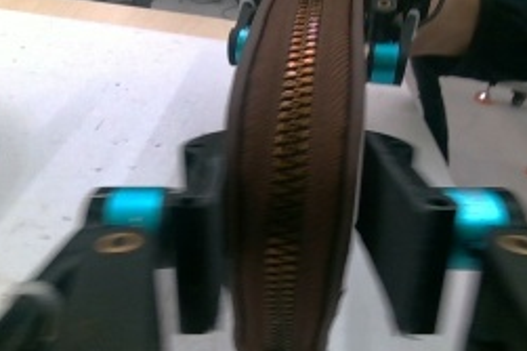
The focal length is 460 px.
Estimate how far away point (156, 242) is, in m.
0.08
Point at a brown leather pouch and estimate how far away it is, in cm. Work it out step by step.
Position in the image: (299, 85)
Endpoints: (227, 172), (357, 177)
Span in the image = sqrt((357 - 227)**2 + (177 - 172)**2) = 130 px
Actual span ~ 2.5 cm
Depth = focal length * actual span / span in the image = 460 * 2.5 / 130 = 8.8 cm
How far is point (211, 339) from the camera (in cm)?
18.7
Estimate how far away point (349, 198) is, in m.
0.09
